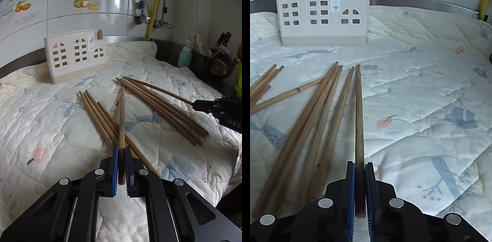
Distance from camera: which is greater, the spot at (297,113) or the spot at (294,62)? Answer in a sentence.
Out of the spot at (297,113) and the spot at (294,62), the one further from the camera is the spot at (294,62).
Work out whether the spot at (260,139) or the spot at (423,92) is the more distant one. Answer in a sentence.
Of the spot at (260,139) and the spot at (423,92), the one sitting further away is the spot at (423,92).
Need the farther of the spot at (409,67) and the spot at (307,146) from the camera. Answer in a sentence.
In this photo, of the spot at (409,67) and the spot at (307,146), the more distant one is the spot at (409,67).
Need depth of the spot at (280,2) from the camera. Answer in a sentence.
The camera sees the spot at (280,2) at a depth of 28.6 centimetres.
